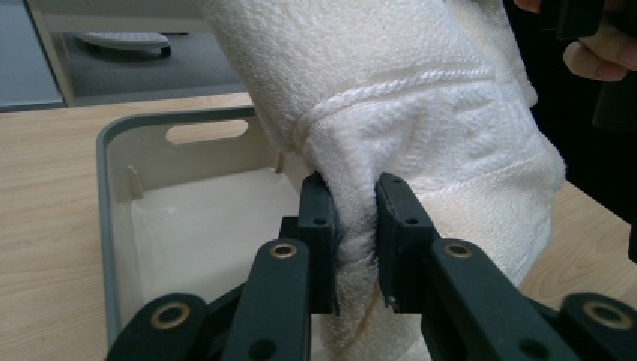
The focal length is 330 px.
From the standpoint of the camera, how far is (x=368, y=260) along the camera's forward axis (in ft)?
0.308

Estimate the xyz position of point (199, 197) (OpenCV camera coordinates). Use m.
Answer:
(-0.129, 0.018, 0.352)

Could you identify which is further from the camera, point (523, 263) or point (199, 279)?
point (199, 279)

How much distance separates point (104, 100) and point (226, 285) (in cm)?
142.9

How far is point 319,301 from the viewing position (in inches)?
3.14

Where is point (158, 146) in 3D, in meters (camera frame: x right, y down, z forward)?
(-0.158, -0.034, 0.320)

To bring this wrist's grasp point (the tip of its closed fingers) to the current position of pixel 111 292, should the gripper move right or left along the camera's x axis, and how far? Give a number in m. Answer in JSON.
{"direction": "left", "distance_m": 0.124}

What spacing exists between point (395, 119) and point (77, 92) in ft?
5.490

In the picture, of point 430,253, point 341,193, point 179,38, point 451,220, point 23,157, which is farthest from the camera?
point 179,38

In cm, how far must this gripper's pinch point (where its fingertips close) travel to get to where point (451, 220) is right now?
3.8

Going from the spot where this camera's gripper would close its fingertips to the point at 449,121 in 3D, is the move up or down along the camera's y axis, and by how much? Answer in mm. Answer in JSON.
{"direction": "up", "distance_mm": 30}

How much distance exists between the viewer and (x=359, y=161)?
0.095 m

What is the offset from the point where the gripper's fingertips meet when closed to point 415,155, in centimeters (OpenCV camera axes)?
(2.4, -1.6, 0.1)

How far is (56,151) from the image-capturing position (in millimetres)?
364

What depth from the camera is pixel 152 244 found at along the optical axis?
0.301m

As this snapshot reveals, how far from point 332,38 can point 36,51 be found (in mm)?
1416

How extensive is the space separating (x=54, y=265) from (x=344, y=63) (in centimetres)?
30.8

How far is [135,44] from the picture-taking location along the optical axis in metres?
1.611

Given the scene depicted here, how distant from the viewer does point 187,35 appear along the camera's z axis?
1972 mm

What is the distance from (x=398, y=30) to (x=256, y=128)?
0.890 feet

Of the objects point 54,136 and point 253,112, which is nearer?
point 253,112

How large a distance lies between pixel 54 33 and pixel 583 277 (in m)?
1.638

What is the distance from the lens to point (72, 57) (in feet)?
5.073

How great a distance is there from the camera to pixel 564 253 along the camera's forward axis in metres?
0.407

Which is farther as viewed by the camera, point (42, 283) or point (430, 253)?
point (42, 283)

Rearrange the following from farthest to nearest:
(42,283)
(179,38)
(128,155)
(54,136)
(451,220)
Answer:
(179,38) → (54,136) → (128,155) → (42,283) → (451,220)

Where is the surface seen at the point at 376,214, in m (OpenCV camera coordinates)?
(0.017, 0.010, 0.095)
